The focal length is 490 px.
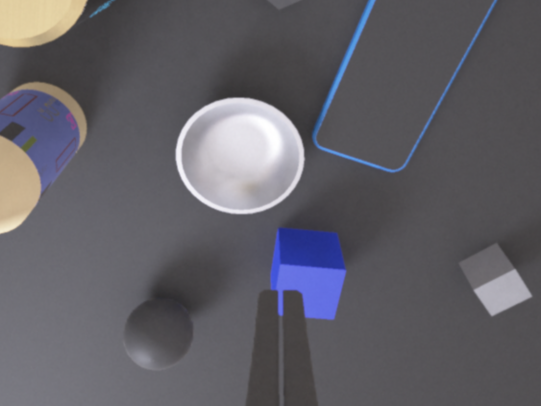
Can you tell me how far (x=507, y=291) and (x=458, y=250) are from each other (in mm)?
47

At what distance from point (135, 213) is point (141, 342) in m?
0.099

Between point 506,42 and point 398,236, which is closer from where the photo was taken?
point 506,42

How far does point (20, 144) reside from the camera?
26.2 cm

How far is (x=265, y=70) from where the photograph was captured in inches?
12.77

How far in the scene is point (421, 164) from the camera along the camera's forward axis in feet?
1.185

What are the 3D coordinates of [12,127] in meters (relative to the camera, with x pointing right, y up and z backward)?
(-0.140, 0.041, -0.268)

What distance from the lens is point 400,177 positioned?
14.43 inches

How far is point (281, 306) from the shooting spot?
36.7 cm

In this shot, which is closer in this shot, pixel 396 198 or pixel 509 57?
pixel 509 57

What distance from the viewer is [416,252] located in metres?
0.402

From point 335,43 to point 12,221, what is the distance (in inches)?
8.56

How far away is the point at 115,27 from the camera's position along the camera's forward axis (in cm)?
30.9

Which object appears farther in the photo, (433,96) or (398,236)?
(398,236)

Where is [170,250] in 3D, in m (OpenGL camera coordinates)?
(-0.080, -0.038, -0.398)

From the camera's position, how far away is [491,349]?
1.511 feet

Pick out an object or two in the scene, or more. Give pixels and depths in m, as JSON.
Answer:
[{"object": "bottle", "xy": [14, 157], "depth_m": 0.253}, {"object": "ball", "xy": [158, 334], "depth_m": 0.378}, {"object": "bowl", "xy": [239, 155], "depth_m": 0.351}, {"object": "cube", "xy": [308, 269], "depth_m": 0.350}, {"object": "block", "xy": [494, 279], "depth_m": 0.374}, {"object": "phone", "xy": [405, 60], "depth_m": 0.314}]

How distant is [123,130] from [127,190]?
0.049m
